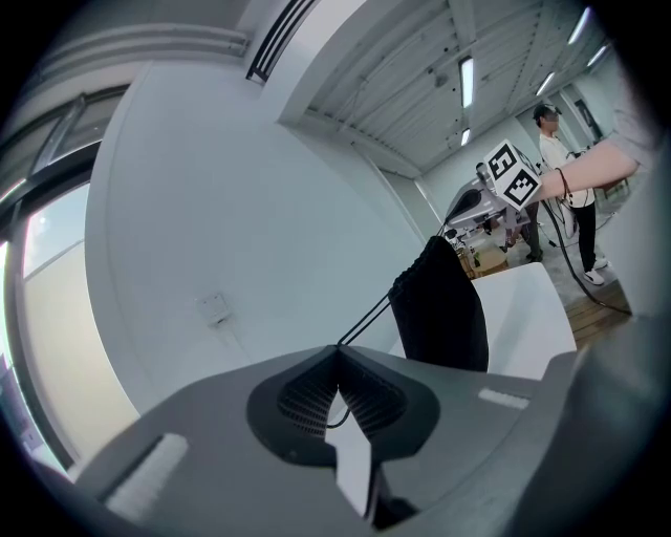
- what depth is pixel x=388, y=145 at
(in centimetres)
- I'd estimate 245.9 centimetres.
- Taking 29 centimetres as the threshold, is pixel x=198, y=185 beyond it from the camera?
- yes
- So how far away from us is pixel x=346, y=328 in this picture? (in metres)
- I'd estimate 0.690 metres.
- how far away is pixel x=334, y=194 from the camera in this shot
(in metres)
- Around 1.047 metres.
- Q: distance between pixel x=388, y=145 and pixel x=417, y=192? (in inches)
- It's about 78.0 inches.
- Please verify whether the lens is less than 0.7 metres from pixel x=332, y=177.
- no
